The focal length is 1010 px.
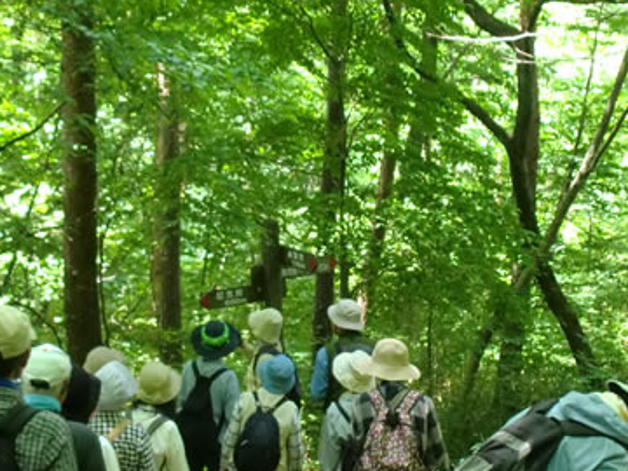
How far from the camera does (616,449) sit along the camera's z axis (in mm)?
3097

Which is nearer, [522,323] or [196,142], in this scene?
[196,142]

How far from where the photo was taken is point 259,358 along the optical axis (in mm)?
7777

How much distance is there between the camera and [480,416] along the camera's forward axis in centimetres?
1203

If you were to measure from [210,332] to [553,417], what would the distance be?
4511 millimetres

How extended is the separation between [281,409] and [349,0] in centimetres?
564

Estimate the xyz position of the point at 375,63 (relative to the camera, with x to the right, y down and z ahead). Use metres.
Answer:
(0.69, -1.90, 11.27)

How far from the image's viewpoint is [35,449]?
3370mm

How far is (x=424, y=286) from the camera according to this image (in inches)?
467

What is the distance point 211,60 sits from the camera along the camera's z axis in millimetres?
9551

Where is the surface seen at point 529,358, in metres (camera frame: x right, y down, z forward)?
(2.89, 1.65, 13.36)

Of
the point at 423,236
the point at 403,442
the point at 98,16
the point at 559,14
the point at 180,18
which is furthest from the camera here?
the point at 559,14

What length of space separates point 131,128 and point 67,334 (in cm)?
240

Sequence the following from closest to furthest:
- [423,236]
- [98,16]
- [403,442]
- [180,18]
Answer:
[403,442], [98,16], [180,18], [423,236]

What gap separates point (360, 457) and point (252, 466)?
1606 mm

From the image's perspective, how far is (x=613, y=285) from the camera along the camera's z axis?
68.2 feet

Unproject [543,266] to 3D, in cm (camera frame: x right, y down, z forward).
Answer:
(297, 40, 1298)

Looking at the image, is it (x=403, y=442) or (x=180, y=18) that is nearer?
(x=403, y=442)

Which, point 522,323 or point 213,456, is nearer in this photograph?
point 213,456

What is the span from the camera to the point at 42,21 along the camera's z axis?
306 inches

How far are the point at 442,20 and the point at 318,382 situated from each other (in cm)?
497

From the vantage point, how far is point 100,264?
9685 mm

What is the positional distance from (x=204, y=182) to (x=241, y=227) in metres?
0.58
